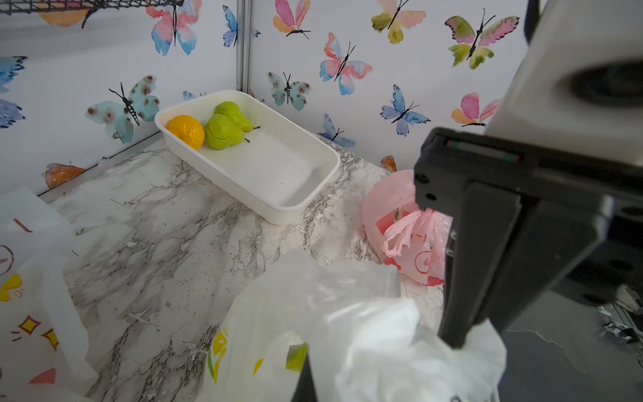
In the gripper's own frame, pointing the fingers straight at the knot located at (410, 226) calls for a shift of 158 millimetres to the right and 133 millimetres down.
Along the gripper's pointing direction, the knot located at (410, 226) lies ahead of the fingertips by 291 millimetres.
